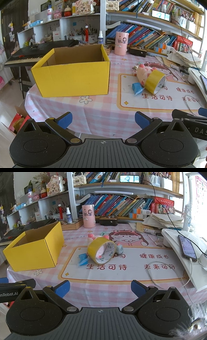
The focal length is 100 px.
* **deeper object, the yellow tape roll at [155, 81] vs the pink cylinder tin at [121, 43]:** the pink cylinder tin
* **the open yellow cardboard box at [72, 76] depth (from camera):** 25.6 cm
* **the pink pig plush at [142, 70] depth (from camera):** 33.2 cm
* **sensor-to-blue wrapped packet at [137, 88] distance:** 32.2 cm
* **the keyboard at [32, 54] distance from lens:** 63.7 cm
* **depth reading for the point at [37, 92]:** 31.1 cm
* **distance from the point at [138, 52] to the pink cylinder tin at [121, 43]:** 14.9 cm
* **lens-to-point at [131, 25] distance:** 63.7 cm
